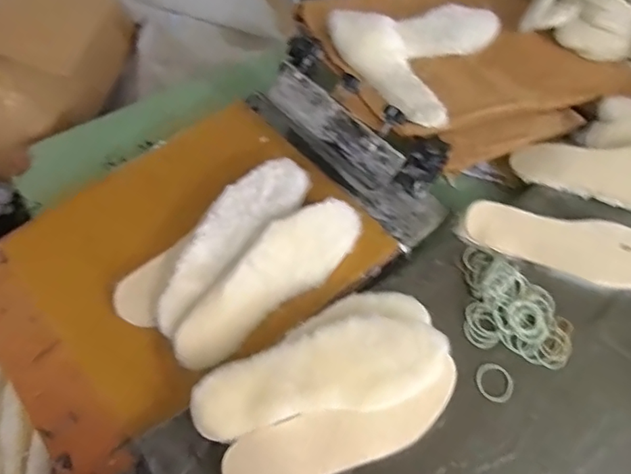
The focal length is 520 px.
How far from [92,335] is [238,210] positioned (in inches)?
9.21

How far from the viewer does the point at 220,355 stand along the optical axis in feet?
1.971

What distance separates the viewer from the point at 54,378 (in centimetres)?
60.4

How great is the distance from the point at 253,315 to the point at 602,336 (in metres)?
0.432

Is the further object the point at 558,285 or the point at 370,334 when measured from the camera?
the point at 558,285

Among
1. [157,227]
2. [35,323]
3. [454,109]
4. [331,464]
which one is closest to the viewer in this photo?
[331,464]

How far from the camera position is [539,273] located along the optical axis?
68.4 centimetres

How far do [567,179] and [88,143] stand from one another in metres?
0.749

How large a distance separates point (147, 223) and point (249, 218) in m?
0.153

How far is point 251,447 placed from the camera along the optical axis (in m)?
0.528

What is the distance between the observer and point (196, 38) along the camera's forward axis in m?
1.104

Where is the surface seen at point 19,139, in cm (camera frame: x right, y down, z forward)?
(-49.4, -16.3, 86.3)

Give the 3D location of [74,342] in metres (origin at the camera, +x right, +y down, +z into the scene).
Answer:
(-0.292, 0.127, 0.627)

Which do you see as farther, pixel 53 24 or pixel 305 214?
pixel 53 24

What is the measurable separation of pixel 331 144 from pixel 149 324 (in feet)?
1.120

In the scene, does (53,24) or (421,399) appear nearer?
(421,399)

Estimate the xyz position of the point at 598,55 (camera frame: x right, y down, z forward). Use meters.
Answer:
(0.474, -0.303, 0.868)

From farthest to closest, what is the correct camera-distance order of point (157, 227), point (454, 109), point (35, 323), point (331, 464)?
point (454, 109) → point (157, 227) → point (35, 323) → point (331, 464)

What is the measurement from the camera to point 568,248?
686 millimetres

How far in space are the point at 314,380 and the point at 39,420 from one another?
31.9cm

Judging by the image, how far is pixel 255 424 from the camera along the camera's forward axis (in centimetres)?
53.4

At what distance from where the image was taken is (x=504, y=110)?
2.527 ft

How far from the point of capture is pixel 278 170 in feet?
2.315
